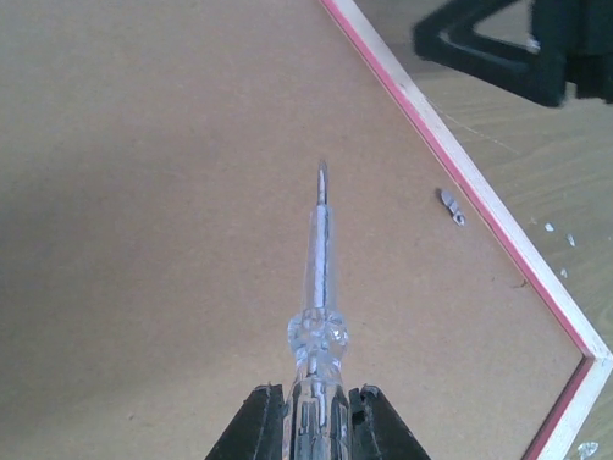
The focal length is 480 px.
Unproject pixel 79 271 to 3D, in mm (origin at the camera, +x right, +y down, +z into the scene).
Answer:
(-90, 17, 191)

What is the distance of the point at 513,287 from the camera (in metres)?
0.286

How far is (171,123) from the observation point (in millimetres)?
226

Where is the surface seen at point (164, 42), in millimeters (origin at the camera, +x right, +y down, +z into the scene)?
(-70, -92, 238)

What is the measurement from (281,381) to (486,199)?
0.172 m

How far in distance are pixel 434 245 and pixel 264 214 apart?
101 millimetres

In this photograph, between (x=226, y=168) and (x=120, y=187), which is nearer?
(x=120, y=187)

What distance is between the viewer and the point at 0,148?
193 millimetres

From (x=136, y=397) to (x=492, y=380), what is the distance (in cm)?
18.5

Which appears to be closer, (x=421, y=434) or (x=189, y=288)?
(x=189, y=288)

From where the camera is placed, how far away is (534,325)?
284 millimetres

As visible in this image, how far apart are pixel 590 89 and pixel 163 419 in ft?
0.690

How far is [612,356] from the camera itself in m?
0.303

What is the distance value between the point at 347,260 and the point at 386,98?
10.9 cm

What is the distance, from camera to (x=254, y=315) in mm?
214

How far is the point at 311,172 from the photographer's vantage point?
0.251 meters

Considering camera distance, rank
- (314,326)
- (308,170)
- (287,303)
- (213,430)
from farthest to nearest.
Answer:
(308,170) → (287,303) → (213,430) → (314,326)

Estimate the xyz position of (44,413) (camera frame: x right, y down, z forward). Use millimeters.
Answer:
(-95, 66, 171)

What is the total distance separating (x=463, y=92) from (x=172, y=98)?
0.194 metres

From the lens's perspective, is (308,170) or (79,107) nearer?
(79,107)

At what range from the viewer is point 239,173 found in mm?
233

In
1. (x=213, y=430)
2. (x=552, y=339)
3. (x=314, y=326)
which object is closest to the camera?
(x=314, y=326)

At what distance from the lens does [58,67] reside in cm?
21.3
